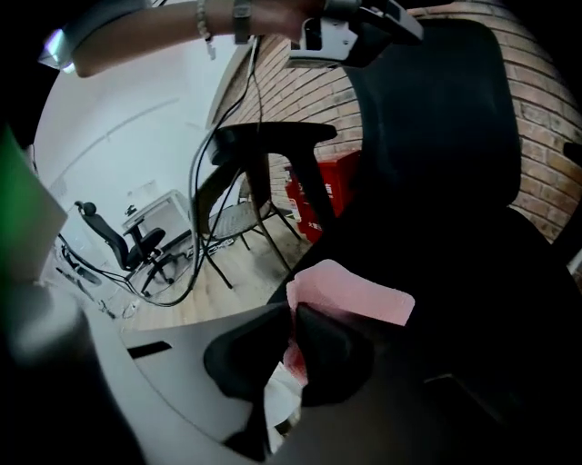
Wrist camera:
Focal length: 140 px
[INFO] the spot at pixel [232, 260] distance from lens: 1.14 meters
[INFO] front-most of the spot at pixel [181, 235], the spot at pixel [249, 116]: the spot at pixel [249, 116]
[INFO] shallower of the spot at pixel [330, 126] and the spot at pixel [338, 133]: the spot at pixel [330, 126]
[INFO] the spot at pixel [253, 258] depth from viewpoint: 1.08 meters
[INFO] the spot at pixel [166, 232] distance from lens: 1.65 meters
